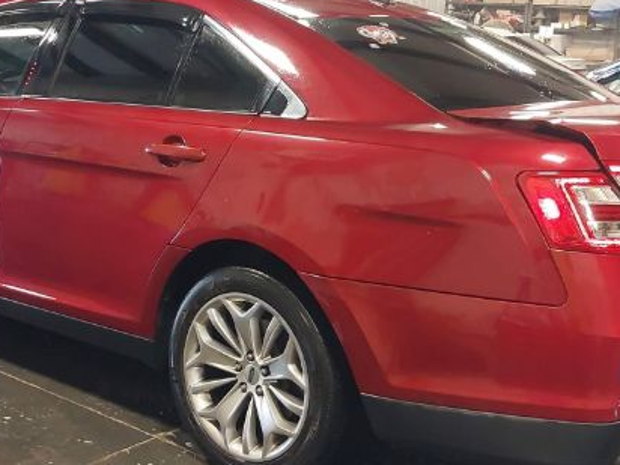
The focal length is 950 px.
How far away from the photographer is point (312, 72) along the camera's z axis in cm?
273

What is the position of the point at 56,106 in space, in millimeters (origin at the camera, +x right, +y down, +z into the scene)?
(-876, -436, 3267)

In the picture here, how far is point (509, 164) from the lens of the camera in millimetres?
2270

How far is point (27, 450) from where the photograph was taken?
9.81 ft

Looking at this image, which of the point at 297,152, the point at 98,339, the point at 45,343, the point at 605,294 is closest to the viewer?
the point at 605,294

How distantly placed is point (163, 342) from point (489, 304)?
118cm

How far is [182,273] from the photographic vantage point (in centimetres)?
295

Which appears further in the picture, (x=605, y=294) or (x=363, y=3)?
(x=363, y=3)

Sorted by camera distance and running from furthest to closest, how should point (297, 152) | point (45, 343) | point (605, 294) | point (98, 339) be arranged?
point (45, 343)
point (98, 339)
point (297, 152)
point (605, 294)

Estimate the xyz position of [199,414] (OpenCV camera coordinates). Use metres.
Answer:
(-0.34, 0.57, 2.92)

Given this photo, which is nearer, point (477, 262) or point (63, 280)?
point (477, 262)

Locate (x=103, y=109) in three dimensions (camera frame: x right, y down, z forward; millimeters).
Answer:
(-683, -406, 3123)

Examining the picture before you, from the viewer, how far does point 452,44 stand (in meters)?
3.16

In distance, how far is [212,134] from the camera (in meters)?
2.79

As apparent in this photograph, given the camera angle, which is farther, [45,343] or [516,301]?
[45,343]

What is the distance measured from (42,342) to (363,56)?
6.72 ft

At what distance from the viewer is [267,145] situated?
8.72 ft

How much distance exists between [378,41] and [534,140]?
0.79 metres

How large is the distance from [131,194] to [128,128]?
210 mm

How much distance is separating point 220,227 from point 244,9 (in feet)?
2.34

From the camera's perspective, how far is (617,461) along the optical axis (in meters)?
2.38

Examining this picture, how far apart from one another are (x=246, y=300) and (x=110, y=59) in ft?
3.42

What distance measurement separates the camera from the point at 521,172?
7.41ft
